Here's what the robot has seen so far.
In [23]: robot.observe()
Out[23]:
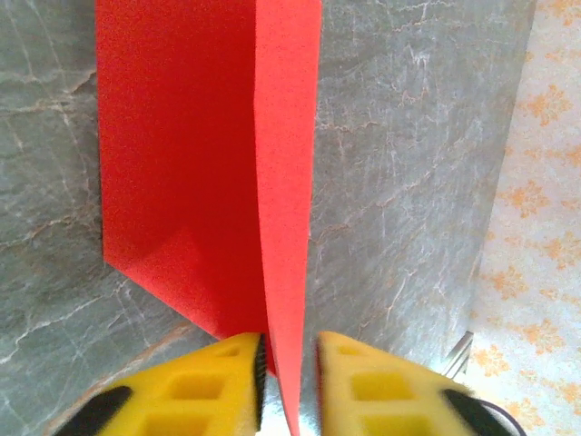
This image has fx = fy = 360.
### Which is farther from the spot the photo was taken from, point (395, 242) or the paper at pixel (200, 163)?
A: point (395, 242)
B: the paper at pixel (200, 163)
A

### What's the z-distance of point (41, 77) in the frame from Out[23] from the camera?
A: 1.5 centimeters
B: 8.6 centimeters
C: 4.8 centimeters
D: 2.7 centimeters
B

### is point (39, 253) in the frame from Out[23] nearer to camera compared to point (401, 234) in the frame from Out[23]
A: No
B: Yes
B

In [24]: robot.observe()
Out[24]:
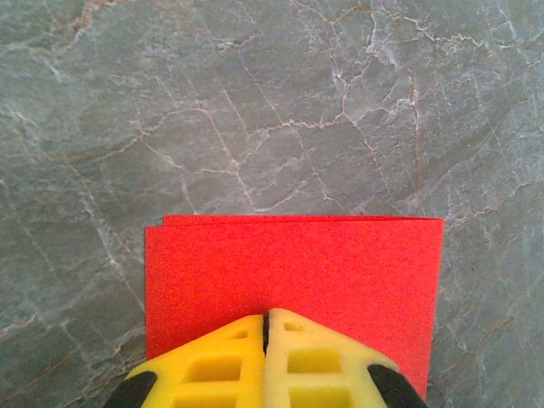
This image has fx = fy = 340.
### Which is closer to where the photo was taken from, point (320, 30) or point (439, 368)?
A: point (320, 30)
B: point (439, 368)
A

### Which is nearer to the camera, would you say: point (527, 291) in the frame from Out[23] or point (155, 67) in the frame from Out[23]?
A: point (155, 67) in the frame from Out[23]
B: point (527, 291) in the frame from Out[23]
A

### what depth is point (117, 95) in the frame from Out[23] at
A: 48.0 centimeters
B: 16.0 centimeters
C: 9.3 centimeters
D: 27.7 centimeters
C

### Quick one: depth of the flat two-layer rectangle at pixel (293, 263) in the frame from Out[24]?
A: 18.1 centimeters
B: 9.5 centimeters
B

